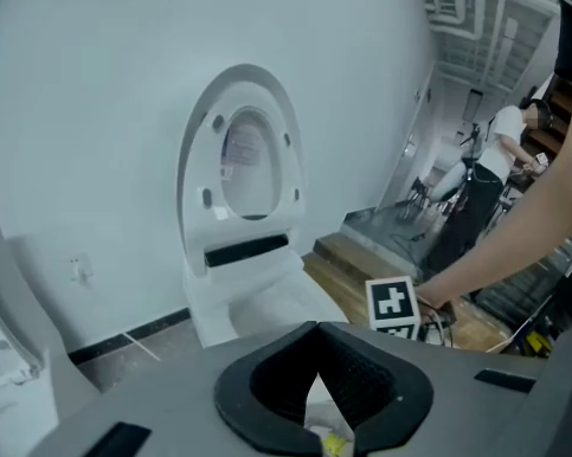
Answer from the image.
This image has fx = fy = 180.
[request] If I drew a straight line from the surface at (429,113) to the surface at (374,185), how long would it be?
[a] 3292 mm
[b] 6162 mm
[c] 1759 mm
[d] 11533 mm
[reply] c
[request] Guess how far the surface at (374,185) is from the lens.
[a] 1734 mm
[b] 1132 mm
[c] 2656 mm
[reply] a
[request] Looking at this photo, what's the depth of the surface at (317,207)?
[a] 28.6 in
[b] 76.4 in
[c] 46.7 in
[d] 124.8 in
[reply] c
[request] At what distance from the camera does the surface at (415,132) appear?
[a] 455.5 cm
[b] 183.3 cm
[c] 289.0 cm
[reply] b
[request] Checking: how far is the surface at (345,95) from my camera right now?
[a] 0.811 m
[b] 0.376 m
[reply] a
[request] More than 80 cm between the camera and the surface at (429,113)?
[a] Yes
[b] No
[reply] a
